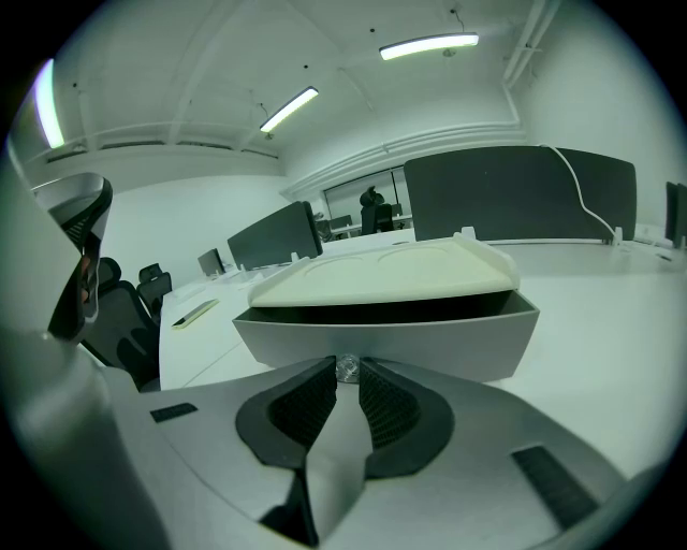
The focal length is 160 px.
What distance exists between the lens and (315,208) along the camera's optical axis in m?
4.082

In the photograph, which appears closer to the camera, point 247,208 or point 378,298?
point 378,298

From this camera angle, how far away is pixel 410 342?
9.8 cm

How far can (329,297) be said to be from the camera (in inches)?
4.73

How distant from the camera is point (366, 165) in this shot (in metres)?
2.970

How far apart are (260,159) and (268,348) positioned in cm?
466.8

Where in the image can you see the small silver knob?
[349, 370]

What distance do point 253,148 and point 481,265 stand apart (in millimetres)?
4803

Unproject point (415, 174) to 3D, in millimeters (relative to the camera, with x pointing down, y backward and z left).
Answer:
(-260, -357, -173)

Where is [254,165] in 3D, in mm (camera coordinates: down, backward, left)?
(-2584, -3061, 2175)

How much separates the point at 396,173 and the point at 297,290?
377.6 centimetres

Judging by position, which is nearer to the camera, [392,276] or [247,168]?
[392,276]

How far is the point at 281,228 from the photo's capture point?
2.218 ft

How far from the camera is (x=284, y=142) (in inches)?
128.62

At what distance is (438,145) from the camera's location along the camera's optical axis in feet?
7.357

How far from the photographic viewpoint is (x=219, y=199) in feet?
8.166

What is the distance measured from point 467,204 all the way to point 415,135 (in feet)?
9.110

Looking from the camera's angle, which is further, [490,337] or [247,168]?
[247,168]

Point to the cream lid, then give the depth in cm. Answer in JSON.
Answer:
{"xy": [397, 273], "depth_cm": 12.9}
